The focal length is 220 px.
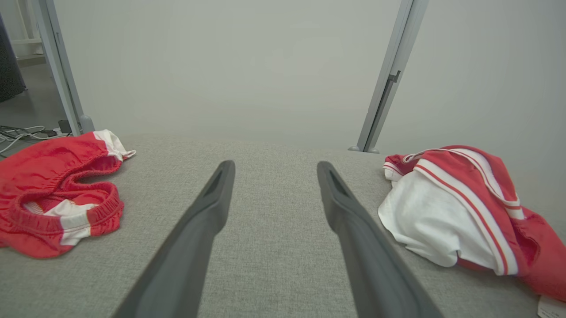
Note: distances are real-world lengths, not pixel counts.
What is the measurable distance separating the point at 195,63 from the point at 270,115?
276 millimetres

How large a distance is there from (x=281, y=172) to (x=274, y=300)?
18.6 cm

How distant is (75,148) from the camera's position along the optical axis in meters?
0.295

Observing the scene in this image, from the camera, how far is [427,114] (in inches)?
26.73

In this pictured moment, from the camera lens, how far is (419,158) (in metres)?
0.286

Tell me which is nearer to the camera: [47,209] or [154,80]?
[47,209]

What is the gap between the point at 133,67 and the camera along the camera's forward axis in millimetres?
662

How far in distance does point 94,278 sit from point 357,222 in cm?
23.2

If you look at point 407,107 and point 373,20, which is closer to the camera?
point 373,20

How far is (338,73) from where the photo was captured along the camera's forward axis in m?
0.638

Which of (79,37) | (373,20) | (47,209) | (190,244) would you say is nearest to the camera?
(190,244)

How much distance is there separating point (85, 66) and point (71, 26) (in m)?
0.116

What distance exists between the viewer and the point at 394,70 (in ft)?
2.068

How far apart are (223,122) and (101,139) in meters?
0.431

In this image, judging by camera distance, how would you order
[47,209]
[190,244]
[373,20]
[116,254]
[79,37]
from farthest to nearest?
[79,37]
[373,20]
[47,209]
[116,254]
[190,244]

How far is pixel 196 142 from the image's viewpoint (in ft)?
1.363

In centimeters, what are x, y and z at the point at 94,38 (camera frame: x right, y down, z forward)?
(-56.3, -35.1, 62.3)

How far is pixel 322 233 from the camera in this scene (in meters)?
0.239

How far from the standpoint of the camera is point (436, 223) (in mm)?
212

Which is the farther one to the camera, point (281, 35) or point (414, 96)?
point (414, 96)

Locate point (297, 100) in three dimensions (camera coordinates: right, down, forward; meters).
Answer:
(0.052, -0.170, 0.684)

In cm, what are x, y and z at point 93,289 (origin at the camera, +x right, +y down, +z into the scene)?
(-15.6, 11.3, 17.1)

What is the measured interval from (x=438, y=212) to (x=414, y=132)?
587mm
